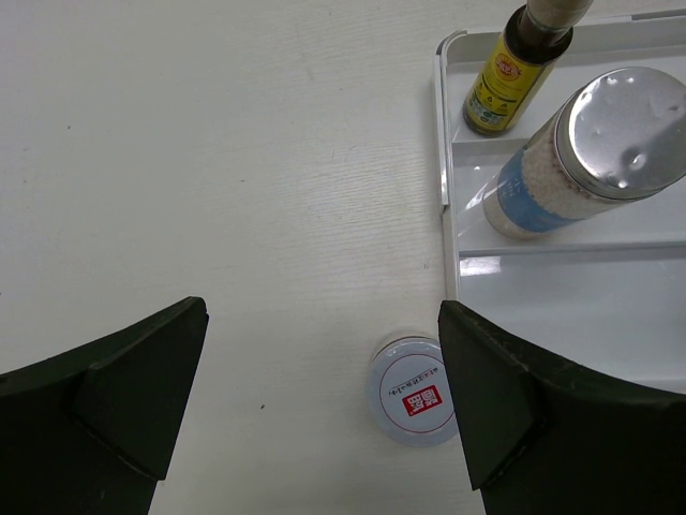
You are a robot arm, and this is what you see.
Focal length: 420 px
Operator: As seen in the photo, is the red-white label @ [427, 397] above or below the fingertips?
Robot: Below.
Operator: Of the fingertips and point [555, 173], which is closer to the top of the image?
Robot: Point [555, 173].
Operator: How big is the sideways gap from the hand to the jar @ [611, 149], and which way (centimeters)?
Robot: Right 12.6 cm.
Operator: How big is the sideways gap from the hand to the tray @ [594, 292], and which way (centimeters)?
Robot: Right 20.4 cm.
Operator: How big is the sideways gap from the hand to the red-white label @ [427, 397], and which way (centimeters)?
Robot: Right 5.8 cm.
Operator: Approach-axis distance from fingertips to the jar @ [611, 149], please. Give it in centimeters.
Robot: 7.2 cm.
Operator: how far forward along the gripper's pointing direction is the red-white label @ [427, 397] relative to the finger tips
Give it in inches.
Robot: 0.4 in.
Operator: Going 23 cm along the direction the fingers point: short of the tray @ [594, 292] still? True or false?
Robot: False.
